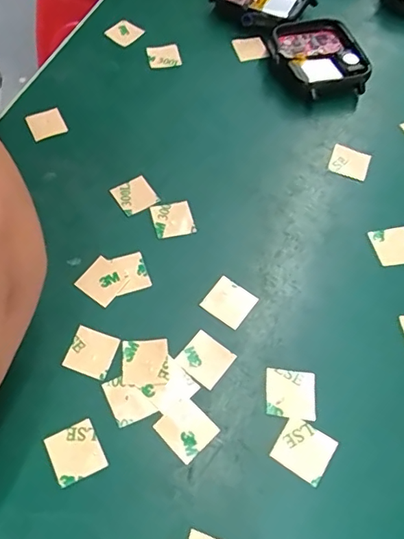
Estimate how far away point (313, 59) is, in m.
0.226
